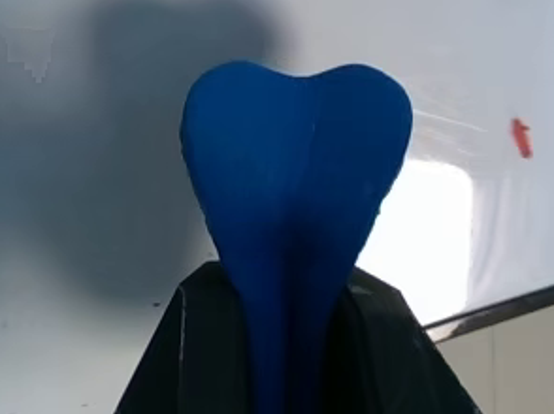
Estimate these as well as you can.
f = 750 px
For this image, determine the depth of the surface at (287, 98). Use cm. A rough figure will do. 11 centimetres
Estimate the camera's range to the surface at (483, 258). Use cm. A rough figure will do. 18 centimetres
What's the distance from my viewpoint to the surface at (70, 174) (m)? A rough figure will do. 0.15 metres
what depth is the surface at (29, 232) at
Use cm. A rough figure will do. 15 centimetres
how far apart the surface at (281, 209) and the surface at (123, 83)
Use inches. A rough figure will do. 2 inches
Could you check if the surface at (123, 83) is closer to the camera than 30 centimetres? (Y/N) Y
